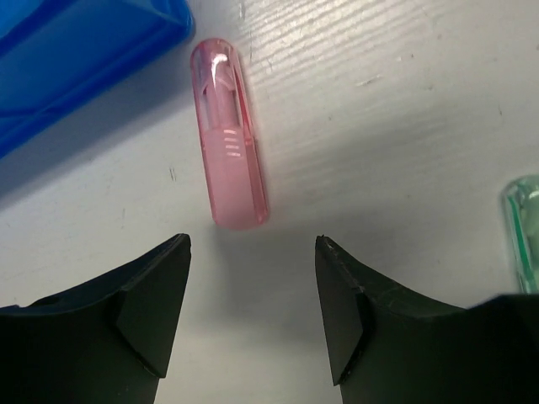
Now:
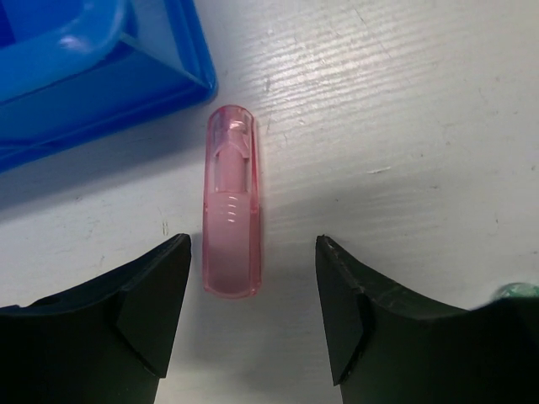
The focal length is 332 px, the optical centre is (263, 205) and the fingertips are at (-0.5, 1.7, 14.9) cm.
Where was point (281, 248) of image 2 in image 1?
[283, 176]
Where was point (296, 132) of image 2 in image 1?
[278, 56]
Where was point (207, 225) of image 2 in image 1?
[207, 163]
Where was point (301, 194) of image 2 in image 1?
[294, 119]
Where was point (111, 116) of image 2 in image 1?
[99, 71]
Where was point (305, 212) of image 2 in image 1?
[301, 136]
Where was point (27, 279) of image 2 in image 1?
[65, 239]
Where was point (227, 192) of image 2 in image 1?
[220, 127]
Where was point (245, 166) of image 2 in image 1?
[234, 99]
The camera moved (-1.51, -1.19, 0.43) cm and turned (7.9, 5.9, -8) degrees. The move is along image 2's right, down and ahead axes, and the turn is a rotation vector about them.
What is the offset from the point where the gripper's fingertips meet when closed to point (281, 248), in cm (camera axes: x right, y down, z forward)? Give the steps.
Same point in image 1: (283, 176)
Lens distortion: small
Corrected for the turn = (283, 176) rotated by (-7.9, -5.9, 8) degrees = (249, 222)
Disparity in x = 249 - 281 = -32 px
Pixels from centre = 249 - 263 = -14 px
Depth = (focal length * move right - pixels from centre * move ahead) / disparity = (332 * (-1.51) - (-14) * 0.43) / (-32) = (-501.32 - (-6.02)) / (-32) = -495.3 / (-32) = 15.5 cm
Right of the camera = (x - centre x) * depth / focal length = (281 - 263) * 15.5 / 332 = 0.8 cm
Down from the camera = (y - centre y) * depth / focal length = (248 - 205) * 15.5 / 332 = 2.0 cm
From the fingertips = (right, down, depth) - fingertips = (0.8, 2.0, 15.5) - (-0.5, 1.7, 14.9) = (1.3, 0.3, 0.6) cm
Is that point where the fingertips would close? yes
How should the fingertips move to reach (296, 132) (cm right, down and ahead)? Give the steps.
Same point in image 1: (278, 56)
Lens distortion: small
Corrected for the turn = (278, 56) rotated by (-7.9, -5.9, 8) degrees = (260, 109)
Disparity in x = 260 - 296 = -36 px
Pixels from centre = 260 - 263 = -3 px
Depth = (focal length * move right - pixels from centre * move ahead) / disparity = (332 * (-1.51) - (-3) * 0.43) / (-36) = (-501.32 - (-1.29)) / (-36) = -500.03 / (-36) = 13.9 cm
Right of the camera = (x - centre x) * depth / focal length = (296 - 263) * 13.9 / 332 = 1.4 cm
Down from the camera = (y - centre y) * depth / focal length = (132 - 205) * 13.9 / 332 = -3.1 cm
From the fingertips = (right, down, depth) - fingertips = (1.4, -3.1, 13.9) - (-0.5, 1.7, 14.9) = (1.9, -4.8, -1.0) cm
Is that point where the fingertips would close? no
